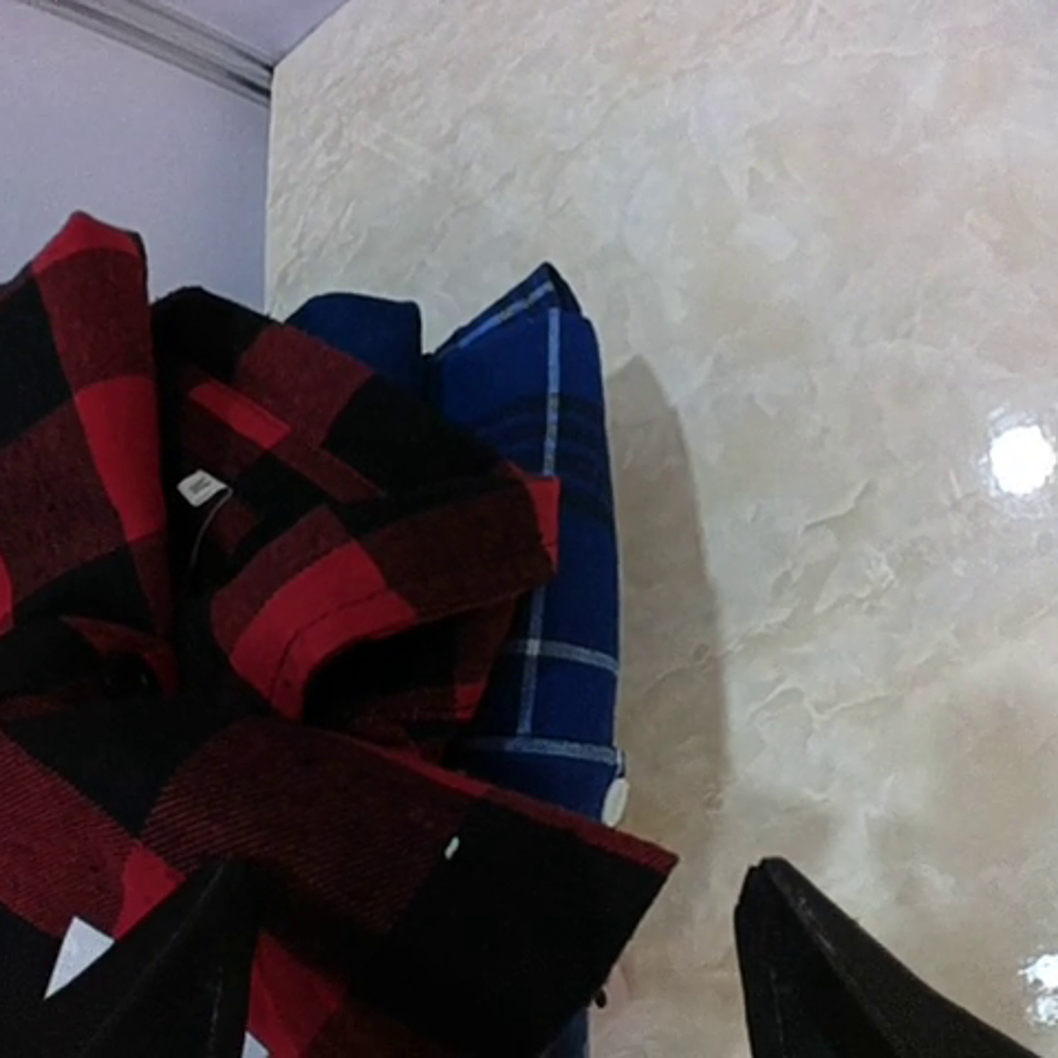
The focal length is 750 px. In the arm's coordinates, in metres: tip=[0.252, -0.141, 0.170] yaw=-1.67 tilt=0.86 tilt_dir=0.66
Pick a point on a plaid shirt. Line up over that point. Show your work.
Plaid shirt: at (89, 638)
Spot straight below the gripper: (515, 897)
Gap right in the picture ≈ -0.085 m
Gap up in the picture ≈ 0.035 m
Picture right, in the arm's axes = (cos(yaw), sin(yaw)) = (cos(-1.67), sin(-1.67)) = (-0.099, -0.995)
Picture up, in the arm's axes = (-sin(yaw), cos(yaw)) = (0.995, -0.099)
Move = gap right × picture right + gap up × picture up = -0.085 × (-0.099, -0.995) + 0.035 × (0.995, -0.099) = (0.043, 0.081) m
New position = tip + move = (0.252, -0.141) + (0.043, 0.081) = (0.295, -0.060) m
Length of the move = √(0.043² + 0.081²) = 0.092 m
Lined up to begin with (within 0.02 m)? 0.092 ≥ 0.02, so no
